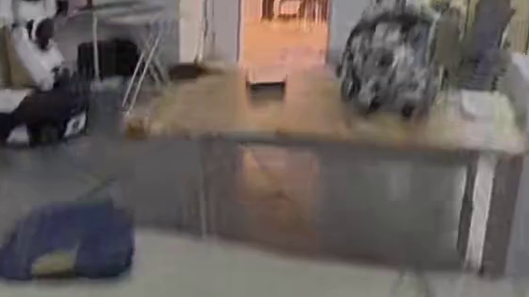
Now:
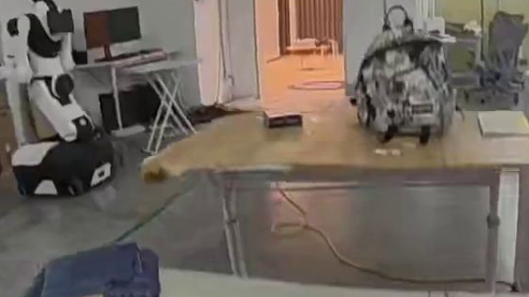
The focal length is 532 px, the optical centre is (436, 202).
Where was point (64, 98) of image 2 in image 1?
[43, 45]
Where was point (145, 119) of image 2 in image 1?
[123, 72]
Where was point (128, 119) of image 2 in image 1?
[105, 71]
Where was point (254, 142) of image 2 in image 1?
[237, 106]
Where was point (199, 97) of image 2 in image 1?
[178, 54]
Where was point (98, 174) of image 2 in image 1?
[72, 125]
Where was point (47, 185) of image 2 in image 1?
[19, 133]
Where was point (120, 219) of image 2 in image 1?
[91, 173]
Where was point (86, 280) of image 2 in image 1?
[59, 237]
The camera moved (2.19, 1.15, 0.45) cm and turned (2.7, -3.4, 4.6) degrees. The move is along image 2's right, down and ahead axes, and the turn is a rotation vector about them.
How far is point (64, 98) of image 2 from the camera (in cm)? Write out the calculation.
In image 1: (43, 45)
Lens distortion: too large to triangulate
Estimated depth ~ 296.2 cm
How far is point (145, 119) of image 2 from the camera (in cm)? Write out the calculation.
In image 1: (123, 72)
Lens distortion: too large to triangulate
Estimated depth ~ 494.0 cm
